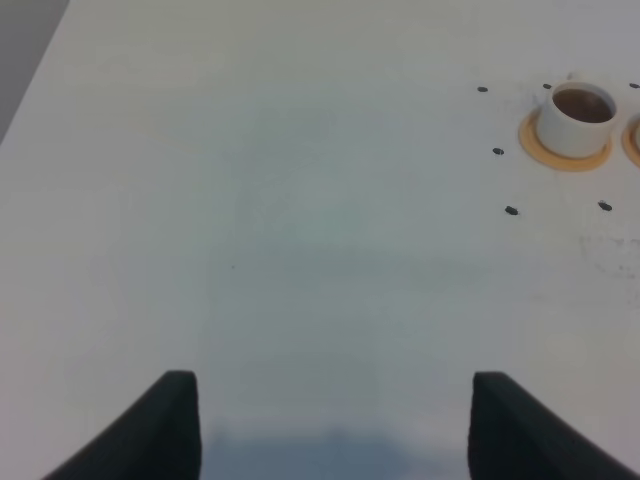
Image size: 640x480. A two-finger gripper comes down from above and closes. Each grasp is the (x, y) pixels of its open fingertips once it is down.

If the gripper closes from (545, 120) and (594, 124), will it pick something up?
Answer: No

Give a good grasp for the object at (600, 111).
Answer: [[523, 116], [622, 146]]

